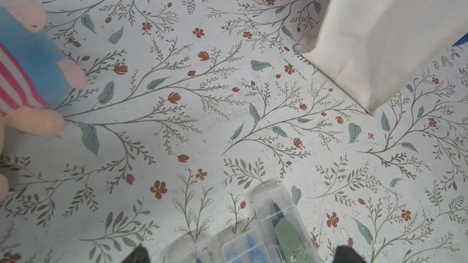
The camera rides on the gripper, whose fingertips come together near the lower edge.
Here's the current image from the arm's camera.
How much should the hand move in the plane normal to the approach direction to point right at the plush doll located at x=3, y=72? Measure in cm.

left by 20.0 centimeters / up by 4.0 centimeters

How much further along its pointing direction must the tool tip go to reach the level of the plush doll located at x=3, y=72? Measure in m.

0.125 meters

